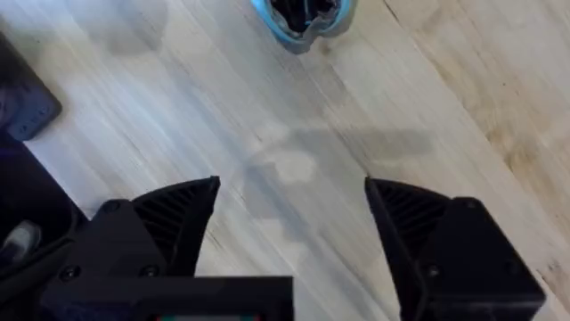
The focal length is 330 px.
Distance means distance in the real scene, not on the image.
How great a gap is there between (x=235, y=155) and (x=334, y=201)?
13.3 cm

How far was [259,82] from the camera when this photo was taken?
0.387 m

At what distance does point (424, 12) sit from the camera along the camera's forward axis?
14.50 inches

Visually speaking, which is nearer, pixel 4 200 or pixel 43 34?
pixel 43 34

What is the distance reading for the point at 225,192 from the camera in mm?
404

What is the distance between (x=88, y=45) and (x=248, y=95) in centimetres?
20.3

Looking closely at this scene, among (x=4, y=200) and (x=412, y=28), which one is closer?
(x=412, y=28)

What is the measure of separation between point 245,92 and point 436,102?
22.4cm

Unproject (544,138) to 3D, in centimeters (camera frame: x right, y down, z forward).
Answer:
(29.6, -2.0, 37.7)

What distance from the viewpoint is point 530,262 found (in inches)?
15.51

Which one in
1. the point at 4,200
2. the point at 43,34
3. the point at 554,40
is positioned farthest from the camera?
the point at 4,200

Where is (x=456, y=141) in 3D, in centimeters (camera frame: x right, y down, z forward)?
(19.7, -1.7, 38.2)

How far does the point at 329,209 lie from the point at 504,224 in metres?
0.210

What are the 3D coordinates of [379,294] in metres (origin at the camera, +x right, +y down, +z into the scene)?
(0.114, 0.174, 0.409)

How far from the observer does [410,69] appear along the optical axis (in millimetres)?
376

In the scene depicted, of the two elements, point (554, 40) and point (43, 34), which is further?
point (43, 34)

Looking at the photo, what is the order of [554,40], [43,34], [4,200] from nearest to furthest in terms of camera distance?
1. [554,40]
2. [43,34]
3. [4,200]

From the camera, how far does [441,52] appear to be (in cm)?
37.2

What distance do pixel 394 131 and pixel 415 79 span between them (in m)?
0.064

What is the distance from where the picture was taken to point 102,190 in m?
0.413

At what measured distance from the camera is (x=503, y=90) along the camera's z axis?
0.374m

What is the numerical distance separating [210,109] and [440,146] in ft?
0.908

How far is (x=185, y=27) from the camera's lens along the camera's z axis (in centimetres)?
38.4
